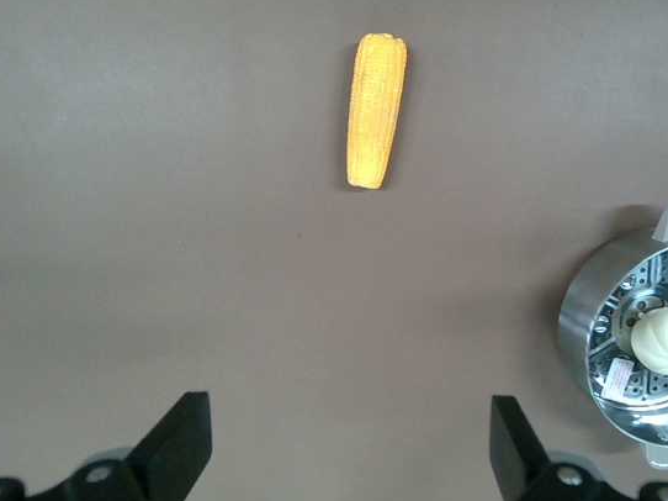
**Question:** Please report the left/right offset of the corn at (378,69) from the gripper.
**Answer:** 6 mm right.

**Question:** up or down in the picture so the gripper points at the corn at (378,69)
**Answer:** Up.

